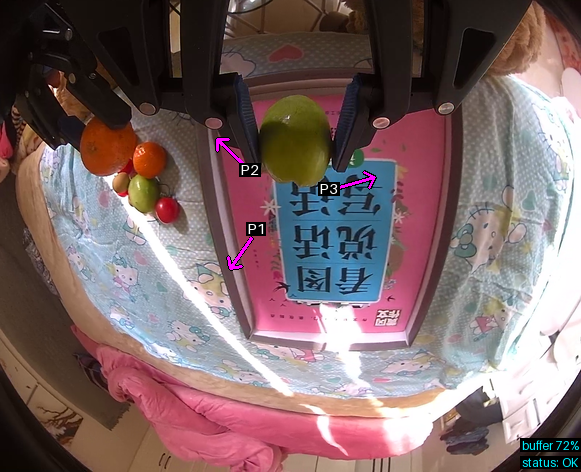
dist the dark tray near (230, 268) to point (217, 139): 13.6 cm
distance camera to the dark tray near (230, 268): 23.7 cm
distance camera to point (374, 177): 18.8 cm
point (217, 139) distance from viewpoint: 19.4 cm
